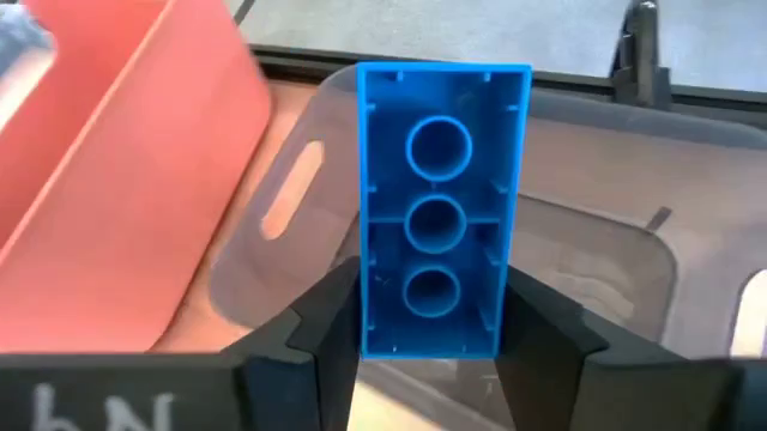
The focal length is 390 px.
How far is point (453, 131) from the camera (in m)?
0.08
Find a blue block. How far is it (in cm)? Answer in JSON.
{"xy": [453, 204], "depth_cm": 8.2}
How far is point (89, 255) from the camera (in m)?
0.19
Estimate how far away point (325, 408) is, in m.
0.07
